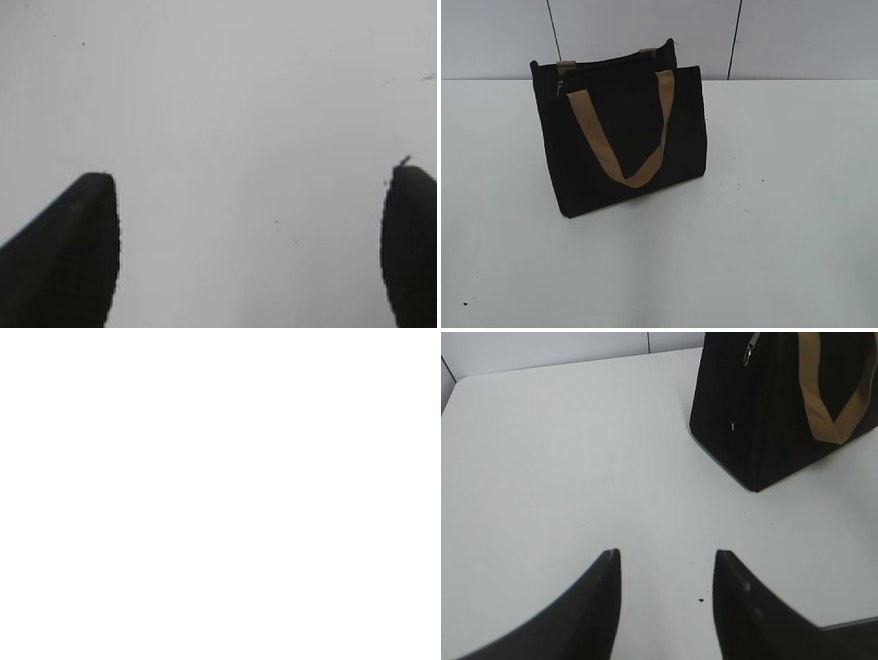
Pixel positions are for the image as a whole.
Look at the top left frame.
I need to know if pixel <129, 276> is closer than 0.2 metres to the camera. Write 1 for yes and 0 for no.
0

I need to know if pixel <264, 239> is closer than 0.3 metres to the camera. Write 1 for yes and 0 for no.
0

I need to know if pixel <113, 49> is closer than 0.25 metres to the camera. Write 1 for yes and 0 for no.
0

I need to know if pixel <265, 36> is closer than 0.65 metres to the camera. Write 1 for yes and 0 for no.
1

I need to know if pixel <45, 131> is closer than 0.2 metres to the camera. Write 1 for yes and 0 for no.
0

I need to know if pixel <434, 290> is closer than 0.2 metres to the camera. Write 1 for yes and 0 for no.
1

